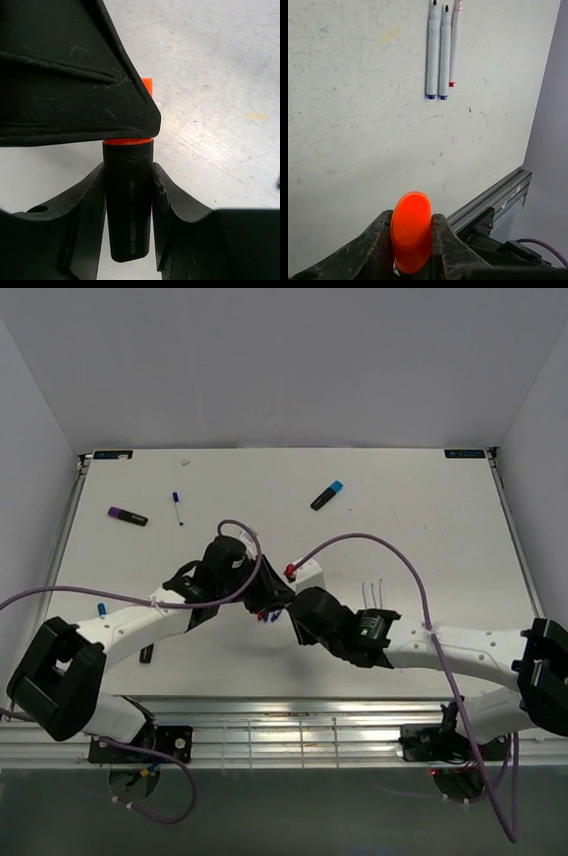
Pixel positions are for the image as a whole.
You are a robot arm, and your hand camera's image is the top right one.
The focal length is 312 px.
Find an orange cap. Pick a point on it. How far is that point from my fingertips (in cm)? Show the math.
Where the fingertips would meet: at (413, 219), depth ≈ 14.9 cm
Orange cap: at (412, 222), depth ≈ 12.6 cm
Forward = object depth - fingertip depth = 12.6 - 14.9 = -2.3 cm
Right of the fingertips ≈ 0.1 cm
Down from the fingertips ≈ -0.1 cm
Straight-line distance = √(forward² + right² + down²) = √((-2.3)² + 0.1² + (-0.1)²) = 2.3 cm
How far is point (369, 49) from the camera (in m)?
0.239
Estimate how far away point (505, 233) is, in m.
0.743
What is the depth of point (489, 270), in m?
0.034
